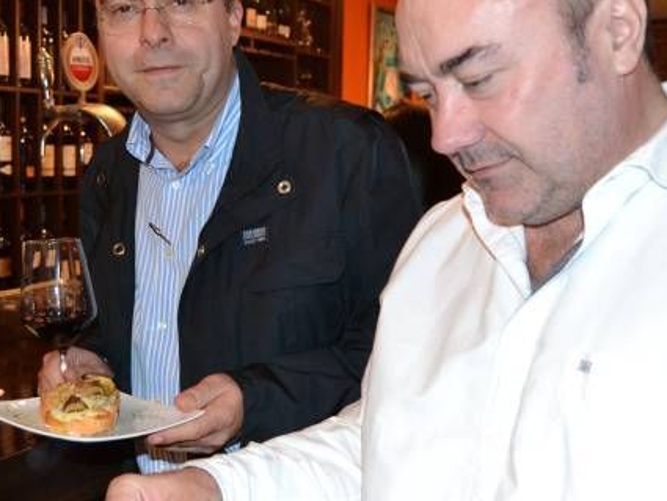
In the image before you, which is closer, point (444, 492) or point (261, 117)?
point (444, 492)

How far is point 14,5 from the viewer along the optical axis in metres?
5.07

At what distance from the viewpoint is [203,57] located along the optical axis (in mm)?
2213

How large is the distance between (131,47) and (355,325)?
0.76m

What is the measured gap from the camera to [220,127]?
7.54 ft

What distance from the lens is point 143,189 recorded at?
2.37m

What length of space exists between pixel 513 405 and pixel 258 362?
0.92m

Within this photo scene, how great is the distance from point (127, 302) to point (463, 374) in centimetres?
110

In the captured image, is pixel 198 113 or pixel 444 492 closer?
pixel 444 492

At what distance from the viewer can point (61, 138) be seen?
5.66 meters

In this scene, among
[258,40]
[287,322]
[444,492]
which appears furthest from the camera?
[258,40]

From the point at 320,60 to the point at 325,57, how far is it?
0.35 feet

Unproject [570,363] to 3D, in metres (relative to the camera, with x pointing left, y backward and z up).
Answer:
(-0.27, -1.23, -0.13)

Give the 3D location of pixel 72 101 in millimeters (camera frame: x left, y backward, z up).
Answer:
(1439, -5696, 824)

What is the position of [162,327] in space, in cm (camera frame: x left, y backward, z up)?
(37, -222, -17)

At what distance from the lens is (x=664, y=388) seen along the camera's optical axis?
1.14 metres

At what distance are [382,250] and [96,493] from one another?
788 mm

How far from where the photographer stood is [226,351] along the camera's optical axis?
2.14 meters

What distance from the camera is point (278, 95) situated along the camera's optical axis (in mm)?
2390

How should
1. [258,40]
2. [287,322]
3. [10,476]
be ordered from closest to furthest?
[10,476]
[287,322]
[258,40]

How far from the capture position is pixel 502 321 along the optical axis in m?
1.40

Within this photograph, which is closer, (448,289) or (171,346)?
(448,289)

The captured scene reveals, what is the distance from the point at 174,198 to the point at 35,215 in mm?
3447
